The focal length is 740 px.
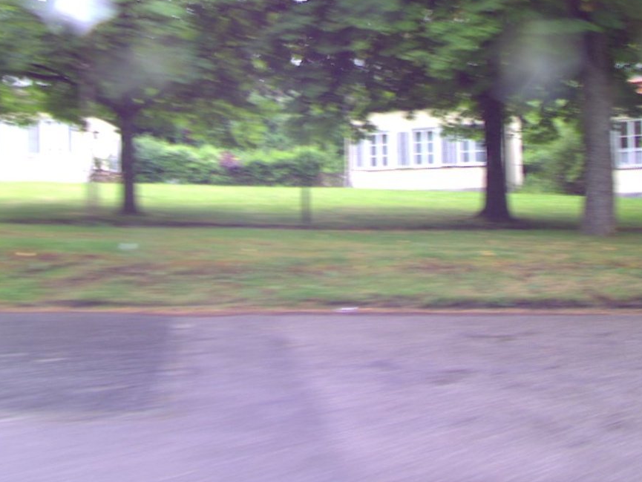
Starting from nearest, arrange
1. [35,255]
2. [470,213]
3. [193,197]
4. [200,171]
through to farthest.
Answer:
1. [35,255]
2. [470,213]
3. [193,197]
4. [200,171]

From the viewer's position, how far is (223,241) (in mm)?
11400

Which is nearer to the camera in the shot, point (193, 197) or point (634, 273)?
point (634, 273)

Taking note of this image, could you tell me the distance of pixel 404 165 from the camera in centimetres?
3430

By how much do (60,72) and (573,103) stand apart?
14830 millimetres

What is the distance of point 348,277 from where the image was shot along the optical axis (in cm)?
1064

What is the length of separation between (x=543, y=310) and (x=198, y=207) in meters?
11.6

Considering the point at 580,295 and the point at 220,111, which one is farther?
the point at 220,111

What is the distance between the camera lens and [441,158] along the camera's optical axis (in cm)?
3377

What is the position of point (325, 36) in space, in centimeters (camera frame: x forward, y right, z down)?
(1619, 8, -436)

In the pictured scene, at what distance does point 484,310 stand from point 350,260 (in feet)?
6.69

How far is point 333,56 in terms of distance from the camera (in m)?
16.4

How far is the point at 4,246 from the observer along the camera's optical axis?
10482 millimetres

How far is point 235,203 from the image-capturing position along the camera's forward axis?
69.7 feet

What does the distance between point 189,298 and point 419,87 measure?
42.9 ft

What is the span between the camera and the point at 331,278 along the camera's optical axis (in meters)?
10.6

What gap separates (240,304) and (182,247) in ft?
5.23

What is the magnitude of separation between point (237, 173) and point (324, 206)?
1596 centimetres

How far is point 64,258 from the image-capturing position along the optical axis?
10.3m

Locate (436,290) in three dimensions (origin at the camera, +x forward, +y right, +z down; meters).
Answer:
(10.44, 1.56, 0.65)

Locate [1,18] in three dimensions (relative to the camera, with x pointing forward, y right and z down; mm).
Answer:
(11835, -5443, -3623)

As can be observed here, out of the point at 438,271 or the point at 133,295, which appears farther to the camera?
the point at 438,271

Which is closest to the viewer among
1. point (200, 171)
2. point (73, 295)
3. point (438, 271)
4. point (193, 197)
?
point (73, 295)
